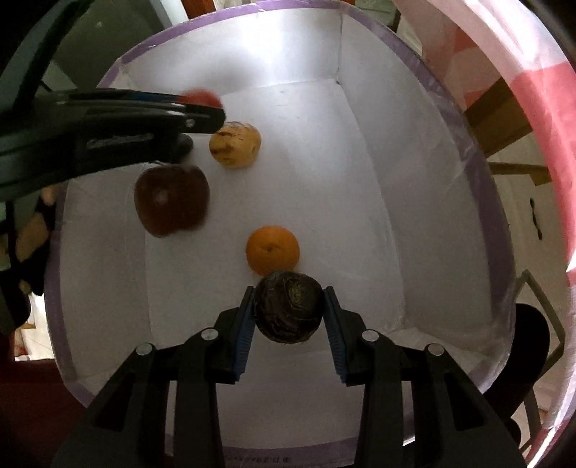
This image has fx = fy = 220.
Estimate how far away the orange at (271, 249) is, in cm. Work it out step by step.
Physical size ≈ 4.0 cm
Endpoints: (246, 255), (298, 244)
Apparent size = √((298 - 246)² + (255 - 244)²) = 53 px
Depth = focal length × physical size / apparent size = 220 × 4.0 / 53 = 16.6 cm
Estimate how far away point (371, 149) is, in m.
0.189
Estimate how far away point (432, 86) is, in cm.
8.5
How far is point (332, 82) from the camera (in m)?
0.219
